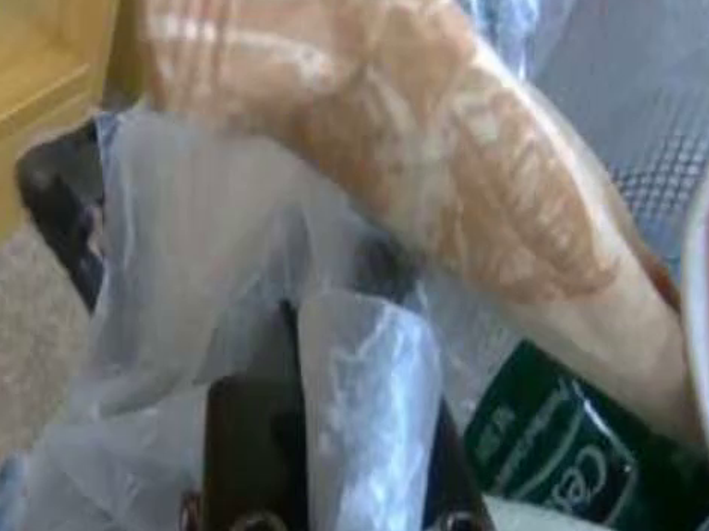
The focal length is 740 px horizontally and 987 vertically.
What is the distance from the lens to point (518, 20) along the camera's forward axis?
138 mm

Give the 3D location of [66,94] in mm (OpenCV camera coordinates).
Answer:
(-192, -86, 476)

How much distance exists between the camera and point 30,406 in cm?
43.4

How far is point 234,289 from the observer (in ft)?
0.47

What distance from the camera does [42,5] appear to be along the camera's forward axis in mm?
489

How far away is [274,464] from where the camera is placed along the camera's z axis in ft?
0.36

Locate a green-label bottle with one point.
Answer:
(565,458)

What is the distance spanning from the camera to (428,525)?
104mm

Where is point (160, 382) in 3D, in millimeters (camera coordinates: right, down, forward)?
(-42, 19, 152)

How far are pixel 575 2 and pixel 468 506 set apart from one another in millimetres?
82

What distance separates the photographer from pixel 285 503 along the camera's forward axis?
105mm

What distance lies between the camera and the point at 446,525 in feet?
0.33
